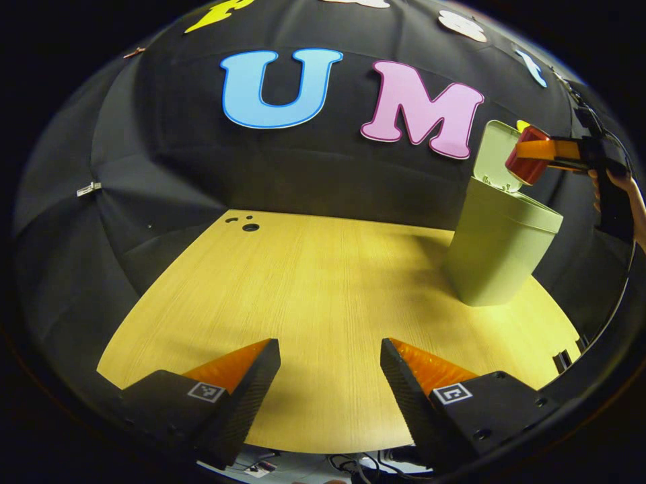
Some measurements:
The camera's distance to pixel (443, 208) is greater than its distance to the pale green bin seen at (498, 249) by 13.4 inches.
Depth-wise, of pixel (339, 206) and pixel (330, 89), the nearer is pixel (330, 89).
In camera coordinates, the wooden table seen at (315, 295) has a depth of 16.3 inches.
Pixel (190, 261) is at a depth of 18.4 inches.
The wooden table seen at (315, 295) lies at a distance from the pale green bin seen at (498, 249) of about 15.1 inches.
